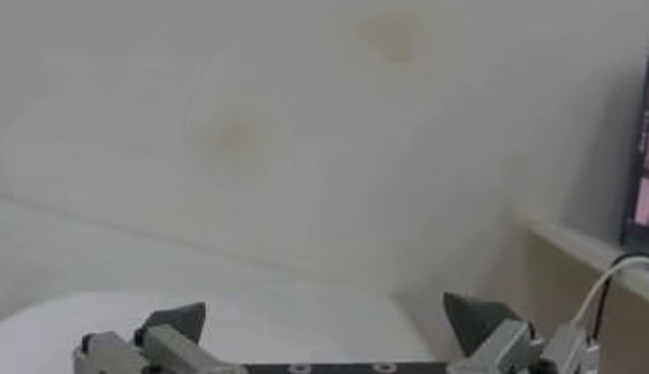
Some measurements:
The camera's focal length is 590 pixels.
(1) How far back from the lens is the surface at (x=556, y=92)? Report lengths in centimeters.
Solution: About 76.0 cm.
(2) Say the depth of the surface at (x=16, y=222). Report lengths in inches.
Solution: About 24.4 in.
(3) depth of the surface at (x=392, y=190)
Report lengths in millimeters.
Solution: About 751 mm.
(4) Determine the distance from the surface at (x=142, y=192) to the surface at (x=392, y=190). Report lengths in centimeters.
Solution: About 30.8 cm.
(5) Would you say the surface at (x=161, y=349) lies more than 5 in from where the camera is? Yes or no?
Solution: Yes.
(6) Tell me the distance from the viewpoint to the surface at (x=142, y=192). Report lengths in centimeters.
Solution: About 69.6 cm.
